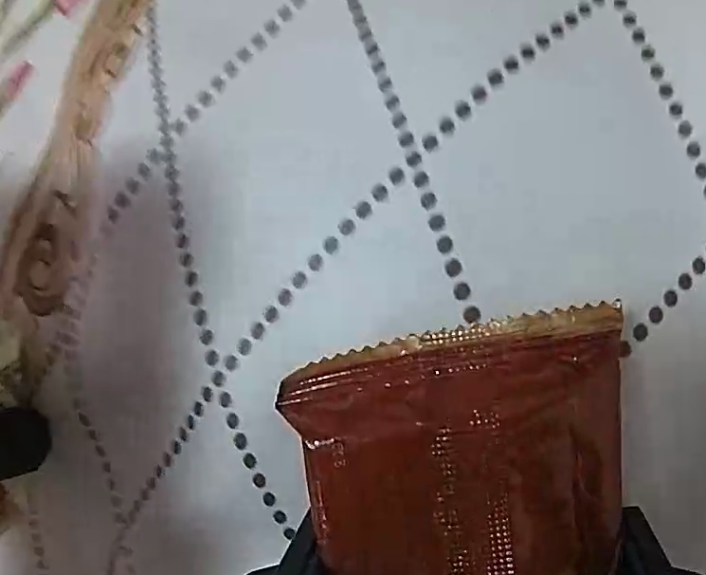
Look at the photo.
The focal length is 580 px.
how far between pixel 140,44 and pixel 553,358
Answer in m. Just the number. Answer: 0.132
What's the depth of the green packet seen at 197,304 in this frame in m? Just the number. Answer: not in view
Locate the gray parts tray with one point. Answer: can't see any gray parts tray
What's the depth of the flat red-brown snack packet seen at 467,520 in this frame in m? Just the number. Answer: 0.090
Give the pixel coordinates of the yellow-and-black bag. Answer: can't see any yellow-and-black bag
